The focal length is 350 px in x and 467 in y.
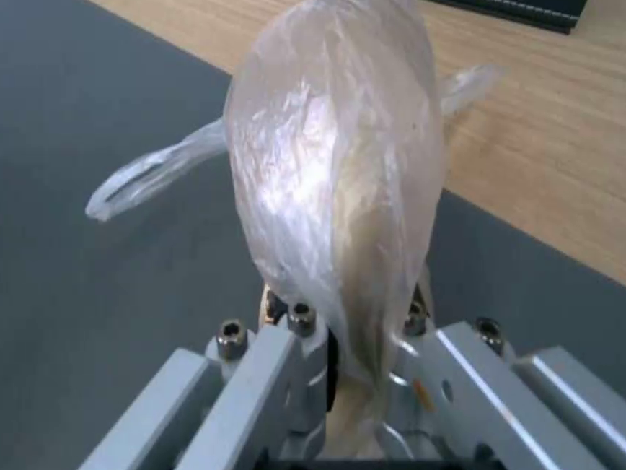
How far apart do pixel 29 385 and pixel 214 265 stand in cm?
7.7

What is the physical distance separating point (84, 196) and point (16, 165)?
0.048 m

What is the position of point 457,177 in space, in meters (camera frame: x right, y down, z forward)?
(0.072, -0.021, 0.176)

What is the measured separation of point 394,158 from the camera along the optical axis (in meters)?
0.091

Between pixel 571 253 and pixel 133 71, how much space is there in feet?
0.829

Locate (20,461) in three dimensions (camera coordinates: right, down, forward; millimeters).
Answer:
(-102, 59, 120)

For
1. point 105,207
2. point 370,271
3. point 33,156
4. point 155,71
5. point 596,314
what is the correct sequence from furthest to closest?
point 155,71 → point 33,156 → point 105,207 → point 596,314 → point 370,271

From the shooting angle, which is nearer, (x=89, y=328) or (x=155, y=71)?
(x=89, y=328)

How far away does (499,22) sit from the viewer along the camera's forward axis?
0.787ft

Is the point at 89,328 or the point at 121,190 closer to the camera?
the point at 89,328

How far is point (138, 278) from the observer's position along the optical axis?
0.152 m

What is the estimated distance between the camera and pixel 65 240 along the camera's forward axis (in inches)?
6.38

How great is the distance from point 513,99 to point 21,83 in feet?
0.992

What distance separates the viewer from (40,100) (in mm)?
210

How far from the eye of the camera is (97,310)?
0.478 feet

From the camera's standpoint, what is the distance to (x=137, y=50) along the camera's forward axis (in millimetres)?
232

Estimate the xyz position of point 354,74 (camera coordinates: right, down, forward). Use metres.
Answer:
(0.011, -0.033, 0.097)

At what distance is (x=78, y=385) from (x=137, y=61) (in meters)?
0.162

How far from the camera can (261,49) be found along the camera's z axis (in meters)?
0.110

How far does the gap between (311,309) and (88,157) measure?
16.1cm

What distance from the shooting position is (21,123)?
0.201 metres

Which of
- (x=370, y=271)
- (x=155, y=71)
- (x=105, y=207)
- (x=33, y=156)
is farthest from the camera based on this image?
(x=155, y=71)

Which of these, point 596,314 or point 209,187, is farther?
point 209,187
